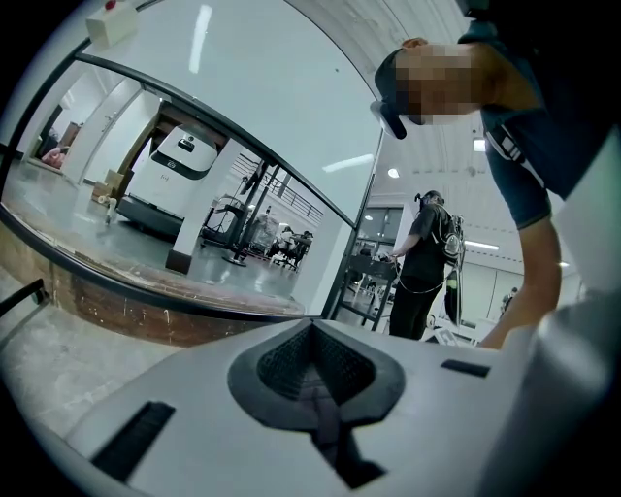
Input: What's the as-the-crow-flies distance from the spot at pixel (201, 310) to the spot at pixel (323, 289), in centimetres?
Output: 80.7
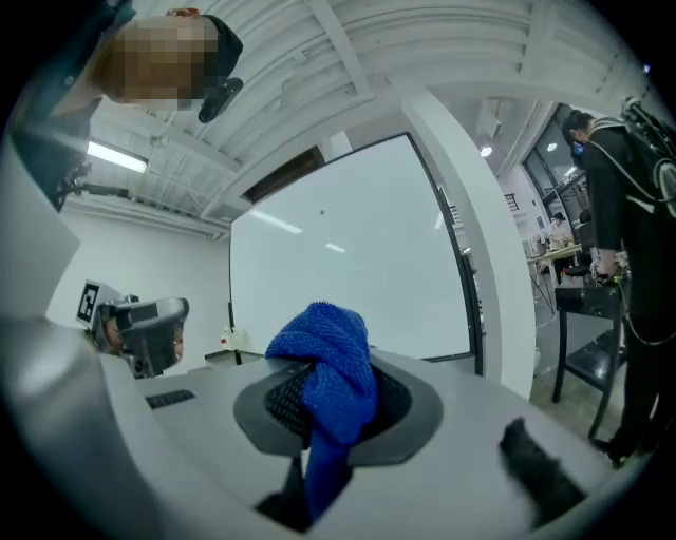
Input: What's the as-the-crow-flies distance from the spot at pixel (290, 129) to the spot at pixel (203, 176), in centimetres?
Output: 123.7
